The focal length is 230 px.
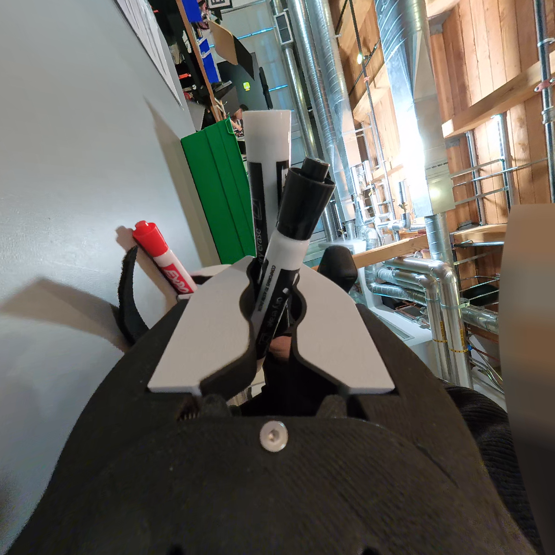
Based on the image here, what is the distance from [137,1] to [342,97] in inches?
197.64

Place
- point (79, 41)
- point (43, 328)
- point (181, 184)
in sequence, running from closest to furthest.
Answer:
point (43, 328), point (79, 41), point (181, 184)

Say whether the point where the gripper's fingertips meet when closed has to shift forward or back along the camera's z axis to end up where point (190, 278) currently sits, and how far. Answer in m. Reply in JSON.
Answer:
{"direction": "forward", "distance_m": 0.088}

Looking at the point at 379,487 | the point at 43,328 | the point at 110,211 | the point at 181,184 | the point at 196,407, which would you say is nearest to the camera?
the point at 379,487

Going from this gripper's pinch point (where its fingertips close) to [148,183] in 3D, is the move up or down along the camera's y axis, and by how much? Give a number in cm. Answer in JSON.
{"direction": "up", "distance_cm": 8.8}

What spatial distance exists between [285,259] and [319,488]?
0.072m

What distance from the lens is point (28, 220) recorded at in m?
0.104

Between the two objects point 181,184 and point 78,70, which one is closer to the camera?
point 78,70

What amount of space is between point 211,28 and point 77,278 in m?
2.843

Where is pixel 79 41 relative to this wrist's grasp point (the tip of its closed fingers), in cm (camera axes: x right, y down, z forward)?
(-16.0, -18.3, 4.5)

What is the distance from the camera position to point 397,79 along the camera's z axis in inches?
95.56

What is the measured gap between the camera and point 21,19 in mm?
135

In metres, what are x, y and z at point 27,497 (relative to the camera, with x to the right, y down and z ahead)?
(-0.081, 0.071, 0.076)

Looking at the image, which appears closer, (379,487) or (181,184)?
(379,487)

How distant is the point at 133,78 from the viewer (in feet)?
0.951

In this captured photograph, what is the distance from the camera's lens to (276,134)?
0.086 metres

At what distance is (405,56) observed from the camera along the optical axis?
2251 mm

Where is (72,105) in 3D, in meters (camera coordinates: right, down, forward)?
(-0.139, -0.117, 0.158)

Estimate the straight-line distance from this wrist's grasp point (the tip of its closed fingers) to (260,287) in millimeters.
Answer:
36

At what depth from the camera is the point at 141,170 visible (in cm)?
23.4

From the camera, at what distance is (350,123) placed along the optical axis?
4456mm

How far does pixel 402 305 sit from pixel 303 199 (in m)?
4.701

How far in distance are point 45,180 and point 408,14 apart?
3.418 meters

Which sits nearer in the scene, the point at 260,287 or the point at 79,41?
the point at 260,287

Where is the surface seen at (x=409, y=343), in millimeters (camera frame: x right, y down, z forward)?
(1769, 884, 3129)

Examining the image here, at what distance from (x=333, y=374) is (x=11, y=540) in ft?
0.353

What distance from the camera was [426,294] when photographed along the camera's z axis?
2782 millimetres
